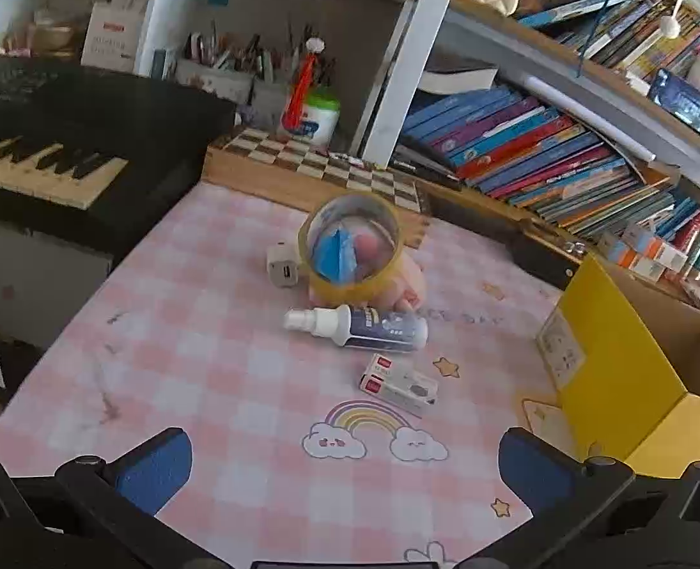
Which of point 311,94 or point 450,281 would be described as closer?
point 450,281

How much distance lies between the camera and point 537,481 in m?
0.107

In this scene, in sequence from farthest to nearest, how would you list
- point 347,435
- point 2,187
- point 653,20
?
point 653,20 → point 2,187 → point 347,435

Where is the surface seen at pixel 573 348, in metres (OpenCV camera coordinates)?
(0.218, 0.059, 0.425)

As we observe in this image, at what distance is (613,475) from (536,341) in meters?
0.445

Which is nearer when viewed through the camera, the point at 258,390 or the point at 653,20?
the point at 258,390

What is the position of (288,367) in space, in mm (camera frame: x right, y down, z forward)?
(-44, 60, 340)

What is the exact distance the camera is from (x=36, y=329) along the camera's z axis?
964 mm

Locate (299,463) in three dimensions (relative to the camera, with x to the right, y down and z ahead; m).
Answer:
(-0.030, 0.108, 0.272)

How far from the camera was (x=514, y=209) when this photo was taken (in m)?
0.791

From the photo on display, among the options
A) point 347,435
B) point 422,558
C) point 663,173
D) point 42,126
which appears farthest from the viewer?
point 663,173

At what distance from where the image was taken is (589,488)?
0.256ft

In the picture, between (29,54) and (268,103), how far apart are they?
19.32 inches

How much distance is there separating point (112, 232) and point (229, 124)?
11.90 inches

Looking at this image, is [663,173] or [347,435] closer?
[347,435]

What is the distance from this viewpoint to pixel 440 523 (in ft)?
0.868

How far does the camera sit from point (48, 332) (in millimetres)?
963

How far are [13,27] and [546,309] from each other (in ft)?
3.656

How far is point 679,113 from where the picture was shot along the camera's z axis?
0.631m

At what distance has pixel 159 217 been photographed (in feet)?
1.545

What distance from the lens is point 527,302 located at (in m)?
0.581

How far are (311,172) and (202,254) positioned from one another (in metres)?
0.198

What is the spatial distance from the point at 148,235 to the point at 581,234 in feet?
2.405
